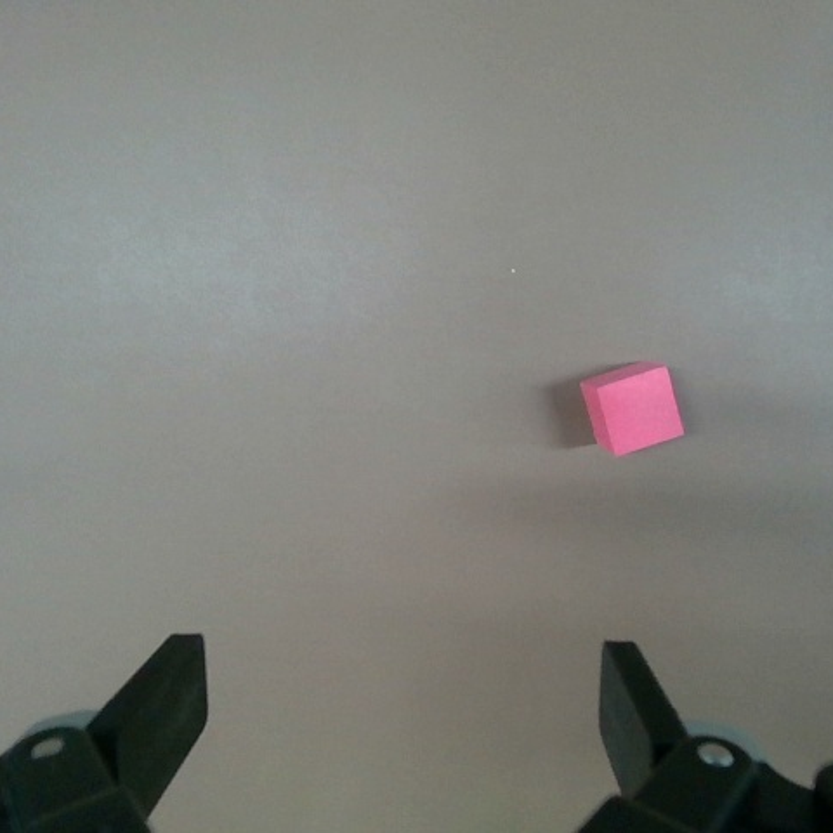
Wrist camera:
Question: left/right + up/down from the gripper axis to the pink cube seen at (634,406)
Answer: Right 16.1 centimeters / up 4.3 centimeters.

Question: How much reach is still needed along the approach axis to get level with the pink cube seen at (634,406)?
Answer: 38.3 centimeters.

